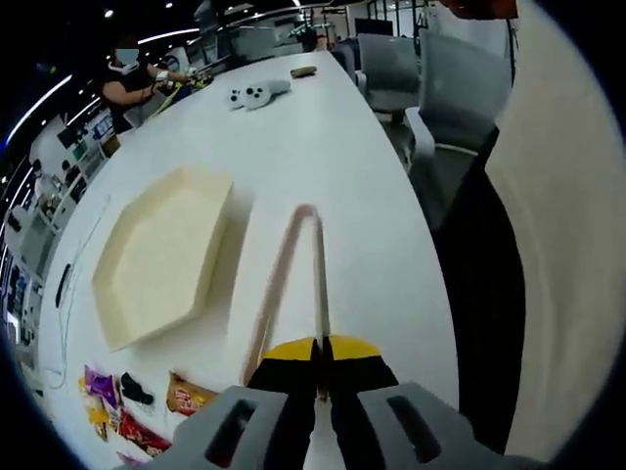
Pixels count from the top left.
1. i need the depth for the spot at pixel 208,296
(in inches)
Estimated at 5.8 inches.
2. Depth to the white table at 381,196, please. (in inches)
The camera is 7.1 inches from the white table at 381,196.
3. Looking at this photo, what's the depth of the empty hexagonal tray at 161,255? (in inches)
Somewhere near 6.8 inches.
